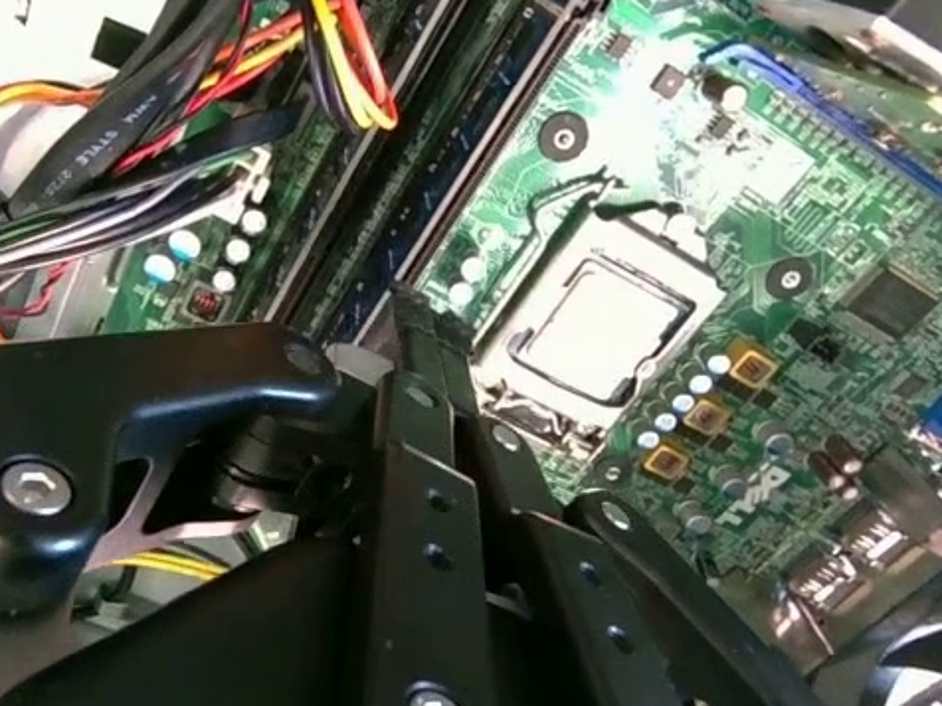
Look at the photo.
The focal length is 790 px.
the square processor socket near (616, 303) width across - 5.9 centimetres
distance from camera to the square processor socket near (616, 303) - 20.5 centimetres
